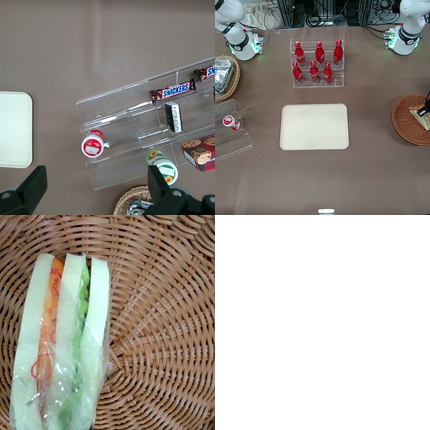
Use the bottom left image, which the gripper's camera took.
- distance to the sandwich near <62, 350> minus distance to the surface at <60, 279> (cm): -2.2
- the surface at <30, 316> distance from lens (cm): 14.6
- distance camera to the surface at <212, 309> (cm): 20.6
